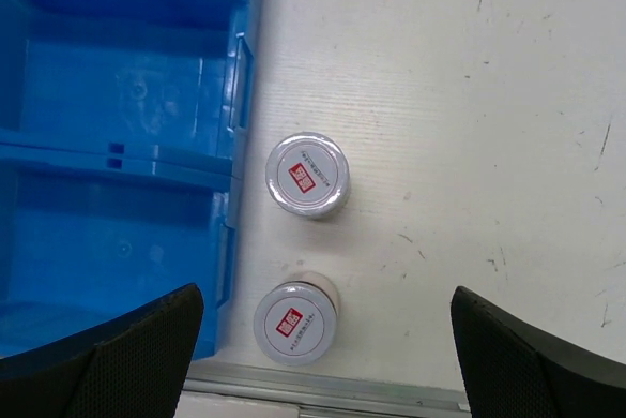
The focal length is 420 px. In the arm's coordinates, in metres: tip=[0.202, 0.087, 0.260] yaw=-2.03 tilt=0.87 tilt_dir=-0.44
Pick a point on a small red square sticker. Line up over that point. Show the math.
Small red square sticker: at (298, 173)
Spot straight below the gripper: (344, 260)
Error right in the image ≈ -0.031 m
Error up in the image ≈ 0.067 m
Image right, in the arm's axes = (cos(yaw), sin(yaw)) = (cos(-2.03), sin(-2.03)) = (-0.443, -0.896)
Image up, in the arm's axes = (-sin(yaw), cos(yaw)) = (0.896, -0.443)
Move = error right × image right + error up × image up = -0.031 × (-0.443, -0.896) + 0.067 × (0.896, -0.443) = (0.074, -0.002) m
Goal = tip + move = (0.202, 0.087) + (0.074, -0.002) = (0.276, 0.085) m
Distance to move = √(0.074² + (-0.002)²) = 0.074 m
Lined up before moving (within 0.02 m)? 0.074 ≥ 0.02, so no
